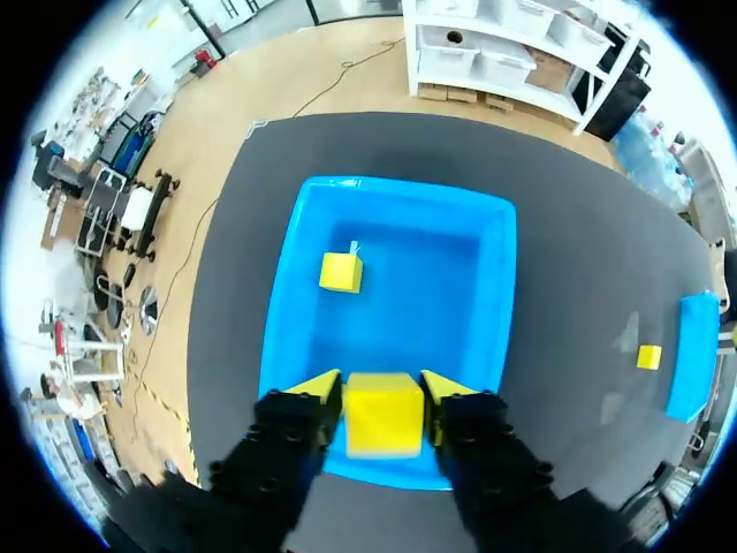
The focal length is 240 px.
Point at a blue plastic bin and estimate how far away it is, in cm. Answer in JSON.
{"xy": [431, 308], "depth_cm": 22.1}
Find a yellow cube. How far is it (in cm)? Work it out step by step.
Location: (341, 271)
Edge pixels: (339, 291), (343, 253)
Size in pixels = sqrt((343 - 339)**2 + (291 - 253)**2) = 38 px
Actual size ~ 3.2 cm
Distance from the camera = focal length * actual size / size in pixels = 240 * 3.2 / 38 = 20.2 cm
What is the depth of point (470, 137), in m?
0.25
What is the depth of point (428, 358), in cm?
21.4
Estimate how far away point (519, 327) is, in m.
0.21
